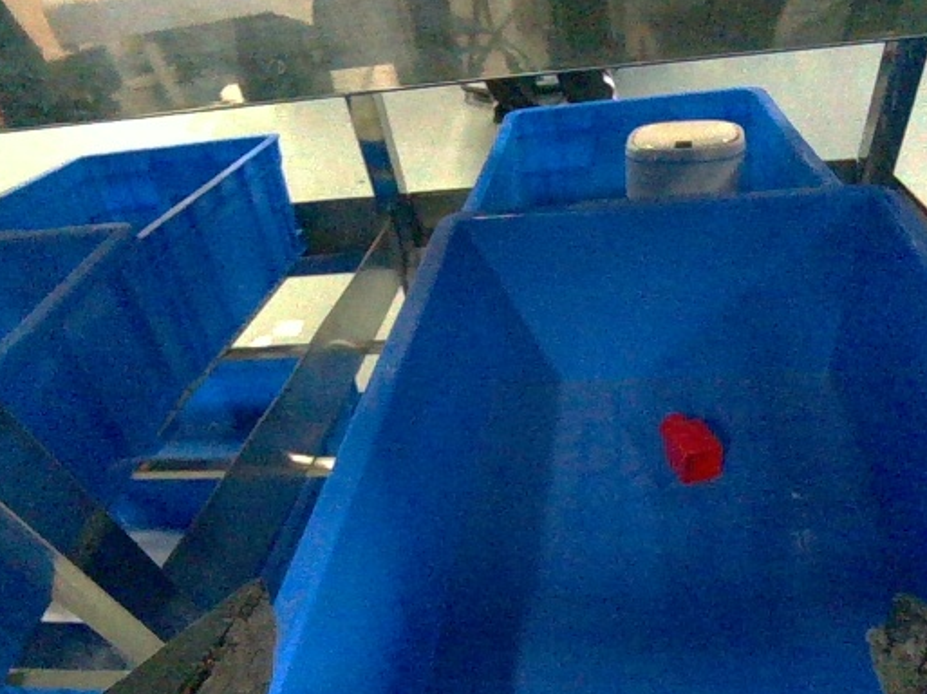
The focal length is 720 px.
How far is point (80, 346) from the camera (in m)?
0.592
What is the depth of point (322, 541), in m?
0.334
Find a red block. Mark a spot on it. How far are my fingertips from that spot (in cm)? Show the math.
Where the fingertips would meet: pixel (572, 607), depth ~ 10.1 cm
Red block: pixel (692, 449), depth ~ 57.1 cm
Ahead = object depth - fingertip depth = 57.1 - 10.1 = 47.0 cm
Right of the fingertips ~ 13.7 cm
Down from the fingertips ~ -1.9 cm
Distance = sqrt(ahead**2 + right**2 + down**2) = sqrt(47.0**2 + 13.7**2 + (-1.9)**2) = 49.0 cm
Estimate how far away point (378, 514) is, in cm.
38.5
